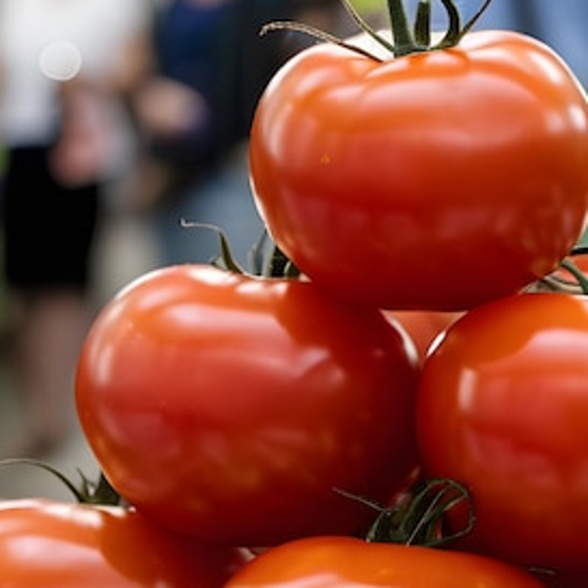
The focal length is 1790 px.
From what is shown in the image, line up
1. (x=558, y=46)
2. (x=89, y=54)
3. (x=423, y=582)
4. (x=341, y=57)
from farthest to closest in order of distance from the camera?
(x=89, y=54) → (x=558, y=46) → (x=341, y=57) → (x=423, y=582)

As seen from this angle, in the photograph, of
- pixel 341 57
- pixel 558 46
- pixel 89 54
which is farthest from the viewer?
pixel 89 54

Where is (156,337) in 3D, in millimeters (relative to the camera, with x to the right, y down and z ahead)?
(-69, 22, 907)

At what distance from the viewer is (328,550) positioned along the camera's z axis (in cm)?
81

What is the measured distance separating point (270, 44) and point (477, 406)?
12.4ft

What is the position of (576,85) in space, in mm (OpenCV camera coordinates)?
(144, -107, 914)

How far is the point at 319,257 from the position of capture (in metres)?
0.91

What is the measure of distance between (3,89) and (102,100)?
29 cm

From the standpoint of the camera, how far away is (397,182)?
879 millimetres

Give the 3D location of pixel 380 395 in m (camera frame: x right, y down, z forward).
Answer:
(0.04, 0.05, 0.91)

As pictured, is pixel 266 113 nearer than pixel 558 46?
Yes

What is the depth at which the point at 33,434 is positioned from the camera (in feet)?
18.5

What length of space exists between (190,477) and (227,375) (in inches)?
2.1

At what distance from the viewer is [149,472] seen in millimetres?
901

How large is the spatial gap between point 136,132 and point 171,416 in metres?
4.84

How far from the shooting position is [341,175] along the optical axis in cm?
89

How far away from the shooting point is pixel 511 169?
2.89 feet

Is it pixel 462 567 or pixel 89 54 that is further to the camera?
pixel 89 54

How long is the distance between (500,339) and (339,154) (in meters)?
0.12

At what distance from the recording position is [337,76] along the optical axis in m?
0.90

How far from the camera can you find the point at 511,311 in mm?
871

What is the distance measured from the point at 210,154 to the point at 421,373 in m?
3.74

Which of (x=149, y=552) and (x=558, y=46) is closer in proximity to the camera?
(x=149, y=552)
